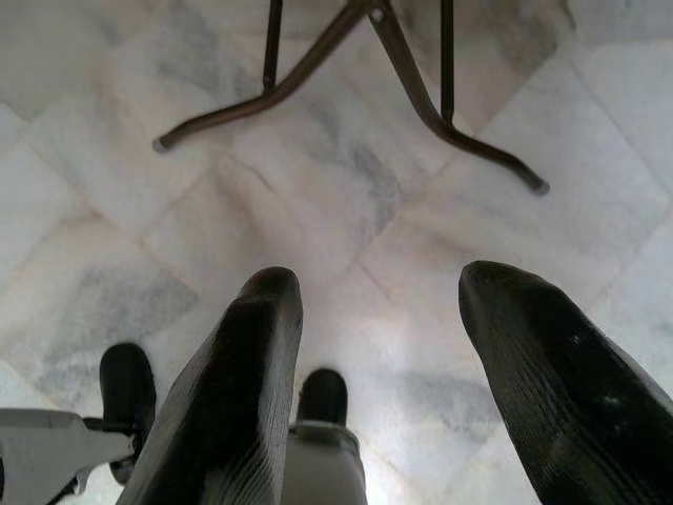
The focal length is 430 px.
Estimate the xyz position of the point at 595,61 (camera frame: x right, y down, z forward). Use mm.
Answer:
(486, -356, 794)

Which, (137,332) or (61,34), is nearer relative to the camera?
(137,332)

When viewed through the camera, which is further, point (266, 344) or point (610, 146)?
point (610, 146)

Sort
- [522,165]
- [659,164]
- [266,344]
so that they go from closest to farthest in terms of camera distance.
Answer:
1. [266,344]
2. [522,165]
3. [659,164]

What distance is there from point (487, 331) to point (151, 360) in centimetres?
64.9

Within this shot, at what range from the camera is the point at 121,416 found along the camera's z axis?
590 mm

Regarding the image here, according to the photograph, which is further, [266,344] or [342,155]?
[342,155]

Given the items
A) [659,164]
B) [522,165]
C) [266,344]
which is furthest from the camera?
[659,164]

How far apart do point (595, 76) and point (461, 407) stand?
65.1 cm

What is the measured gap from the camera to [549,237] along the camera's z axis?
27.69 inches

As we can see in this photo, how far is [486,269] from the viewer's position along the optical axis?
95mm

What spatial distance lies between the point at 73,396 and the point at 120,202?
11.87 inches

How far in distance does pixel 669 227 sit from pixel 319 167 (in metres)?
0.60

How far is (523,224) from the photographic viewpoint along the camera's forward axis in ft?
2.31

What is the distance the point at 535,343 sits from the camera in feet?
0.22

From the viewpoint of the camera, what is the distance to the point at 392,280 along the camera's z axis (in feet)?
2.21

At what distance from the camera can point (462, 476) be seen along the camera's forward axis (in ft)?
2.04

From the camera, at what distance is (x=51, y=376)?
62.8cm

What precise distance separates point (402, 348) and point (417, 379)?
2.00 inches

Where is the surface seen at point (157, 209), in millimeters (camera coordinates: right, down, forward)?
(-293, -65, 684)

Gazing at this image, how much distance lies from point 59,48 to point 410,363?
32.38 inches

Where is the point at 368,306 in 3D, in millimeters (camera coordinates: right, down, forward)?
(48, 89, 665)

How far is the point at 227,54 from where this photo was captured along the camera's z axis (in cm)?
74.2
